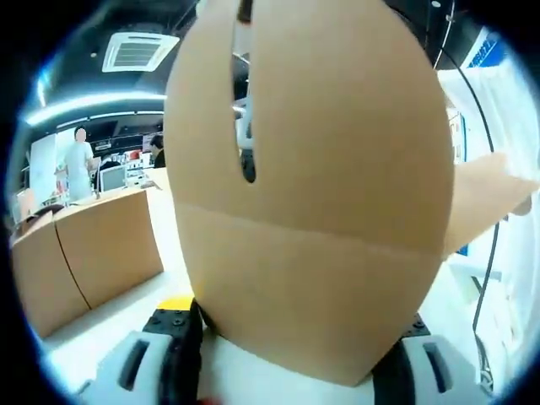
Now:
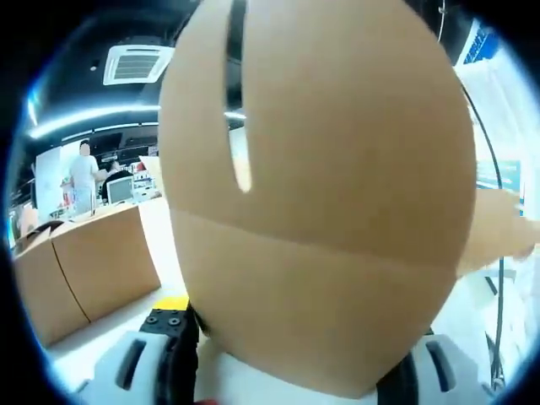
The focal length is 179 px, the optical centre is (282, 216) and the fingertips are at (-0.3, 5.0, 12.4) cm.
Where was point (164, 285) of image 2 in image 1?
[167, 269]
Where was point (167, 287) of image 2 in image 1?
[170, 270]
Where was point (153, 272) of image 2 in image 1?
[157, 256]
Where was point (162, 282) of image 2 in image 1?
[165, 266]
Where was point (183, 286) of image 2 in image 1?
[187, 278]
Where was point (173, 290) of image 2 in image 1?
[175, 273]
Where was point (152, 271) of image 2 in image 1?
[155, 255]
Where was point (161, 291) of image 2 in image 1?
[164, 275]
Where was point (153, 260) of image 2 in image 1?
[157, 244]
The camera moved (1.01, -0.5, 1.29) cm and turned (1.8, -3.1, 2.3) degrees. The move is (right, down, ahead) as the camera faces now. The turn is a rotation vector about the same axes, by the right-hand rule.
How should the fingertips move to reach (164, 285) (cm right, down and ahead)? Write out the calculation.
In image 1: (167, 269)
Lens distortion: too large to triangulate
Depth by eye ≈ 14.0 cm
Right of the camera ≈ -11.7 cm
Down from the camera ≈ 6.9 cm
From the fingertips = (right, down, depth) - fingertips = (-11.7, 6.9, 14.0) - (-0.3, 5.0, 12.4) = (-11.4, 1.9, 1.6) cm
Between the fingers? no
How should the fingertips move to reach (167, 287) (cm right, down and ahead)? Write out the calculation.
In image 1: (170, 270)
Lens distortion: too large to triangulate
Depth by eye ≈ 13.8 cm
Right of the camera ≈ -11.2 cm
Down from the camera ≈ 6.9 cm
From the fingertips = (right, down, depth) - fingertips = (-11.2, 6.9, 13.8) - (-0.3, 5.0, 12.4) = (-10.9, 1.9, 1.4) cm
Between the fingers? no
